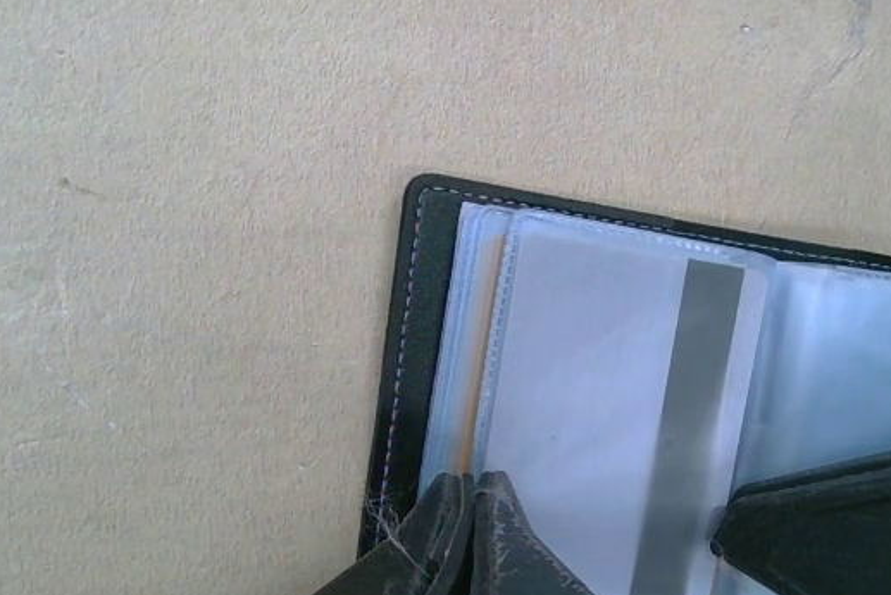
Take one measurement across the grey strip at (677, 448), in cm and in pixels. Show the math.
Physical size ≈ 1.2 cm
Edge pixels: (656, 445), (711, 455)
Size in pixels = √((711 - 656)² + (455 - 445)²) = 56 px
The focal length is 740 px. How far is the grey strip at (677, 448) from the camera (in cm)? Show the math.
Distance = focal length × physical size / size in pixels = 740 × 1.2 / 56 = 15.9 cm
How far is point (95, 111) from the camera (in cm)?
13.6
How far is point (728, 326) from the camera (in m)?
0.159
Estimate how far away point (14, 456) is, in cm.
13.5
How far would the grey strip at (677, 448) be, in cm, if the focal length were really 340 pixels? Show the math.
Distance = focal length × physical size / size in pixels = 340 × 1.2 / 56 = 7.3 cm
